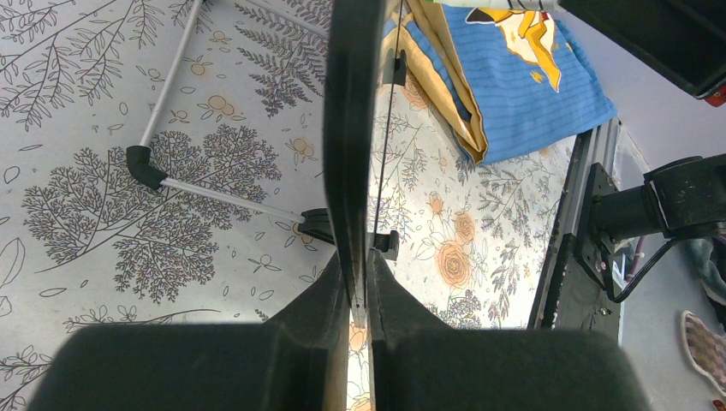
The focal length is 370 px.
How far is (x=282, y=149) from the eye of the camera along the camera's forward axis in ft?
0.826

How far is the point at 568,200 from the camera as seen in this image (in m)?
0.479

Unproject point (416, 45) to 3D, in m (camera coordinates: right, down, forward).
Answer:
(0.049, -0.156, 0.349)

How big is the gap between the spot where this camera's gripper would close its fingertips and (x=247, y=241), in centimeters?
9.8

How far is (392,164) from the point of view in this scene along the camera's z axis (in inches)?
12.17

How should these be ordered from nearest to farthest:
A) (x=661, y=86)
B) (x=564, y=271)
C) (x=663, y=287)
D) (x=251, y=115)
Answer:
(x=251, y=115) < (x=564, y=271) < (x=663, y=287) < (x=661, y=86)

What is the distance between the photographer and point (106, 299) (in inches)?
6.79

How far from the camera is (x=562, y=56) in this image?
600mm

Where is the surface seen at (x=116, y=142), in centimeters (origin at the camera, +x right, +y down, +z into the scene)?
(-13.2, -3.6, 19.4)

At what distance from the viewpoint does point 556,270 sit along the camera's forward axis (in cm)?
41.4

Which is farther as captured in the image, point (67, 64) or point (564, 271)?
point (564, 271)

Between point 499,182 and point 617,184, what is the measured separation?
33.7cm

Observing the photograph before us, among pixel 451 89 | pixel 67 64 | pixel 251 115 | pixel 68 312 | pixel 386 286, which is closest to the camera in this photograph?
pixel 386 286

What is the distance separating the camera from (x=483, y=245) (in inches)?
13.76

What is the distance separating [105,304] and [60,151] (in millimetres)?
79

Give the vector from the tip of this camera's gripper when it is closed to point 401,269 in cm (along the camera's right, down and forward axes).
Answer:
(3.0, 2.7, 13.3)

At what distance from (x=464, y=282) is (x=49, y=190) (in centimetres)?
28.7

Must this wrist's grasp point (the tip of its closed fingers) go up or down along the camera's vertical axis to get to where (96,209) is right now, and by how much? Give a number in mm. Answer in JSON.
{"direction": "up", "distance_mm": 19}

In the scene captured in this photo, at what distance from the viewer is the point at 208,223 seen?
209mm

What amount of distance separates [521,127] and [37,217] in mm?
439

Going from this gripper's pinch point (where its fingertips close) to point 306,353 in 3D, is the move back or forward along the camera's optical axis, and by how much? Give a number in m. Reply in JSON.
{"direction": "back", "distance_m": 0.107}

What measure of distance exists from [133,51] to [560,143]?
1.677 ft

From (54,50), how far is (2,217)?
91 mm

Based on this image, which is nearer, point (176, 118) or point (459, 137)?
point (176, 118)

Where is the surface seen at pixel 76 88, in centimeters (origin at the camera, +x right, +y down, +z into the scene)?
(-15.1, -6.3, 19.0)

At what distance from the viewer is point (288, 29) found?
28.5cm
